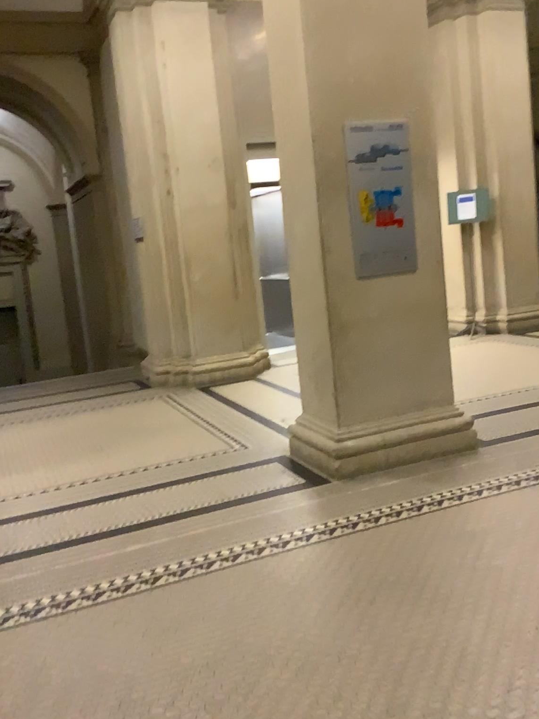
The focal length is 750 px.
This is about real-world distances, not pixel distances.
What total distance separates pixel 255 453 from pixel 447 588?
83.4 inches

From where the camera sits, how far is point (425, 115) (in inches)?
179

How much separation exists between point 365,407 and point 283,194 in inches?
55.5

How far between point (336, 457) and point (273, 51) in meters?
2.42

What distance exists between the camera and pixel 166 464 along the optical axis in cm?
498

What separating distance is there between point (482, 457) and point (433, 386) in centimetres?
52

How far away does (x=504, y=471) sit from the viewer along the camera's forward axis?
4306 millimetres

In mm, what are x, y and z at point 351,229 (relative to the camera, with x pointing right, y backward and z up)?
(484, -4412, 767)

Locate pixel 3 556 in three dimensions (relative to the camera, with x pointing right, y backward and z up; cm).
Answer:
(-132, -383, -97)

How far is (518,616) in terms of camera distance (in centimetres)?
276

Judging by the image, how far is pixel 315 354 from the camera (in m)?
4.57

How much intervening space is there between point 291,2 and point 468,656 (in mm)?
3465

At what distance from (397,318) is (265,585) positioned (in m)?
1.98

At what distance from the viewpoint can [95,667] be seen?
2.74m

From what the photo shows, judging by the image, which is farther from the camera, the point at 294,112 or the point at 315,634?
the point at 294,112

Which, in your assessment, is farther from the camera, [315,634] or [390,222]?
[390,222]

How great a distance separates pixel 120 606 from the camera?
319 centimetres

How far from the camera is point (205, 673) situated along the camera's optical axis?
2.62 metres

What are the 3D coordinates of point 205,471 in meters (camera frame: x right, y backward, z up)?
(-0.40, -4.81, -0.70)

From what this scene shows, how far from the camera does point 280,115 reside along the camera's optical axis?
173 inches
